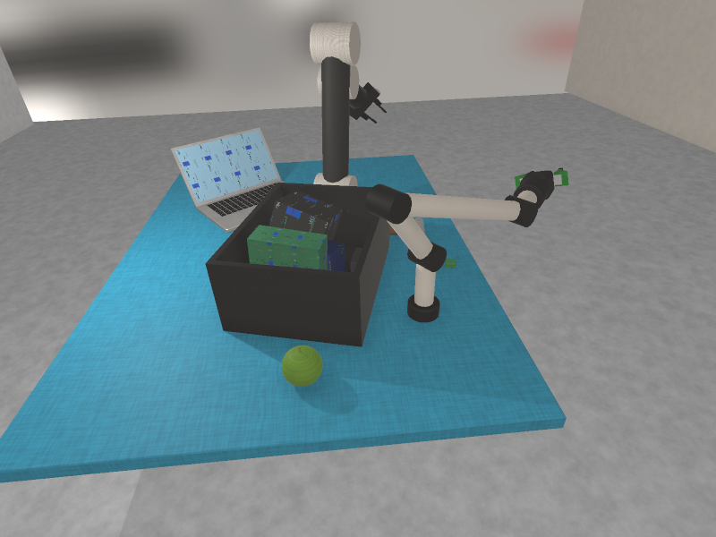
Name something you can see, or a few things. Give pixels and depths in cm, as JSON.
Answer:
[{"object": "laptop", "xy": [227, 175], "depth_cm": 148.7}, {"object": "box", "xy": [306, 215], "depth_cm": 99.1}]

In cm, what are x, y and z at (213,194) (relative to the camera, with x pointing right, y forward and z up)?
(-48.0, 145.5, 24.5)

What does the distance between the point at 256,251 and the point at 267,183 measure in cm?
69.5

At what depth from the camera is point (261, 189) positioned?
1.52m

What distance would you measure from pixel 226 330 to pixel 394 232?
1.778ft

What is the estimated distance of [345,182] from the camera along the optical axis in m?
1.24

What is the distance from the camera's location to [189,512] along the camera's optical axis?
1235mm

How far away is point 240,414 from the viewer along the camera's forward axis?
748mm

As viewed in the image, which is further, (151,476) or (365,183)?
(365,183)

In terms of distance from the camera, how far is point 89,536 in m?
1.19

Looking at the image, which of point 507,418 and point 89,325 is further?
point 89,325

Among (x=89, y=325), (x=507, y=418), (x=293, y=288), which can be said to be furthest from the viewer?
(x=89, y=325)

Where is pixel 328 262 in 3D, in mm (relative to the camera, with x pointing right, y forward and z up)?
(-68, 1025, 14)

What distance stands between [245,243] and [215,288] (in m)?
0.14

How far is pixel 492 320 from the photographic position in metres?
0.93

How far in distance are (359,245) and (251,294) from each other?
1.381 feet

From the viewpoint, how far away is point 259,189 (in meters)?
1.52

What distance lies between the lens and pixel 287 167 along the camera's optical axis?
5.666 ft
